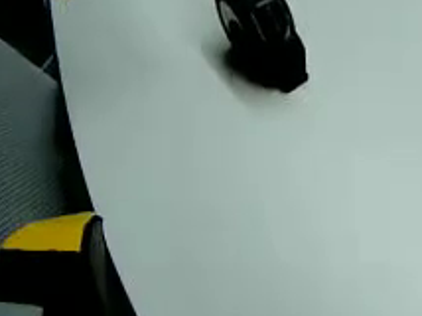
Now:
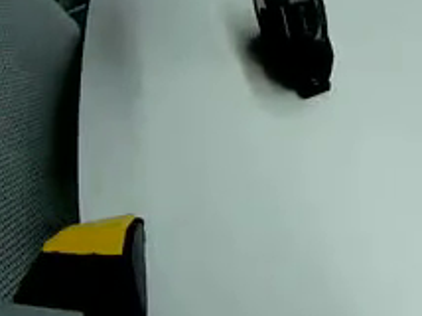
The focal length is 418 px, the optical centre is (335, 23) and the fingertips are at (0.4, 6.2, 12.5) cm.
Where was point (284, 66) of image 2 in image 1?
[260, 68]
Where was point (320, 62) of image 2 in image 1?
[294, 57]
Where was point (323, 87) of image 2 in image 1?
[302, 79]
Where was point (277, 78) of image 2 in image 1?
[255, 80]
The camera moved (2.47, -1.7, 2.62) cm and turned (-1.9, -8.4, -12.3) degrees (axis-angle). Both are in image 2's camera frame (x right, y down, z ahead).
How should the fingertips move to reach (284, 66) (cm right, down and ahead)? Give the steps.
Match in image 1: (260, 68)
Lens distortion: small
Corrected for the turn = (260, 68) rotated by (1.9, 8.4, 12.3) degrees = (316, 43)
Shift in x = 316 - 284 = 32 px
Pixels from centre = 316 - 335 = -19 px
Depth = (focal length × move right - pixels from centre × move ahead) / shift = (418 × 2.47 - (-19) × 2.62) / 32 = (1032.46 - (-49.78)) / 32 = 1082.24 / 32 = 33.8 cm
Right of the camera = (x - centre x) × depth / focal length = (284 - 335) × 33.8 / 418 = -4.1 cm
Down from the camera = (y - centre y) × depth / focal length = (66 - 23) × 33.8 / 418 = 3.5 cm
From the fingertips = (right, down, depth) - fingertips = (-4.1, 3.5, 33.8) - (0.4, 6.2, 12.5) = (-4.5, -2.7, 21.3) cm
Between the fingers? no
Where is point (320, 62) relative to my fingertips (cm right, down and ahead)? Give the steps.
Match in image 1: (294, 57)
Lens distortion: small
Corrected for the turn = (294, 57) rotated by (1.9, 8.4, 12.3) degrees = (350, 40)
Shift in x = 350 - 320 = 30 px
Pixels from centre = 350 - 335 = 15 px
Depth = (focal length × move right - pixels from centre × move ahead) / shift = (418 × 2.47 - 15 × 2.62) / 30 = (1032.46 - 39.3) / 30 = 993.16 / 30 = 33.1 cm
Right of the camera = (x - centre x) × depth / focal length = (320 - 335) × 33.1 / 418 = -1.2 cm
Down from the camera = (y - centre y) × depth / focal length = (62 - 23) × 33.1 / 418 = 3.1 cm
From the fingertips = (right, down, depth) - fingertips = (-1.2, 3.1, 33.1) - (0.4, 6.2, 12.5) = (-1.6, -3.1, 20.6) cm
Between the fingers? no
